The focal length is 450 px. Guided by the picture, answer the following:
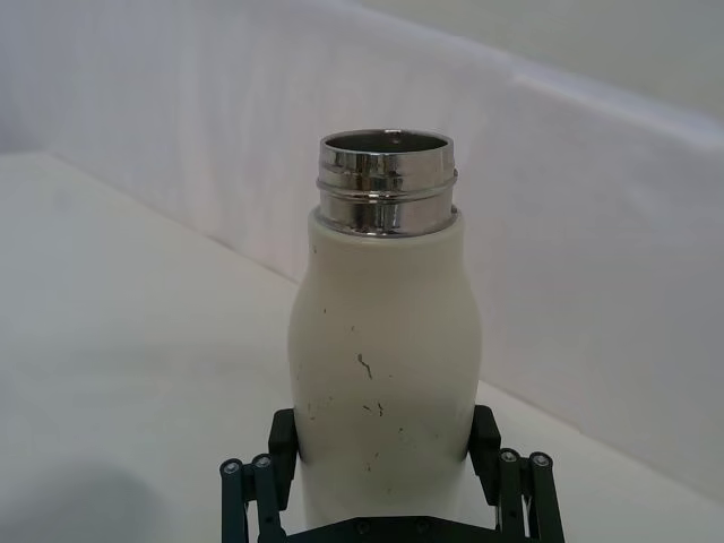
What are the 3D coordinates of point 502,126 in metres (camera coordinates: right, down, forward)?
(0.119, -0.132, 0.384)

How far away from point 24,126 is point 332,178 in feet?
2.434

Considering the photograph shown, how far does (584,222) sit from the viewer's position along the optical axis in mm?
384

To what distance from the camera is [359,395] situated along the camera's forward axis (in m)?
0.130

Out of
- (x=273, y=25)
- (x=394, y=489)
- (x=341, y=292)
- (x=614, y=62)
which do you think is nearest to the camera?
(x=341, y=292)

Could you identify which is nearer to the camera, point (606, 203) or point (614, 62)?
point (606, 203)

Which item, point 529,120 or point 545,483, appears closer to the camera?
point 545,483

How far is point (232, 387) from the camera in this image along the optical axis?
36.7cm

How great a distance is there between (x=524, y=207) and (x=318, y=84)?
0.759ft

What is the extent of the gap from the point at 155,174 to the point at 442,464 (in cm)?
55.2

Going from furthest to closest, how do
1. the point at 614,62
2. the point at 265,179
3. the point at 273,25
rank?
the point at 265,179
the point at 273,25
the point at 614,62

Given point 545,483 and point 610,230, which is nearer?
point 545,483

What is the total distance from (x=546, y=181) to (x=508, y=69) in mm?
100

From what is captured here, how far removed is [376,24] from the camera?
0.407 meters

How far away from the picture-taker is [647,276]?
378mm

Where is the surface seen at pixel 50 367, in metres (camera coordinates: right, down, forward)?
(-0.236, 0.066, 0.330)

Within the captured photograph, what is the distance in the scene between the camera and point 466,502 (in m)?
0.322

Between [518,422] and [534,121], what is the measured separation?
282 millimetres

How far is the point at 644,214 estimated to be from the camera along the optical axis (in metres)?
0.364

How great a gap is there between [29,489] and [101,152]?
48.1 centimetres

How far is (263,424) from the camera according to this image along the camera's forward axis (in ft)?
1.120

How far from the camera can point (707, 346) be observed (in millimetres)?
377

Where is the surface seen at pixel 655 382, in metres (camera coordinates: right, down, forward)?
(0.265, 0.096, 0.404)
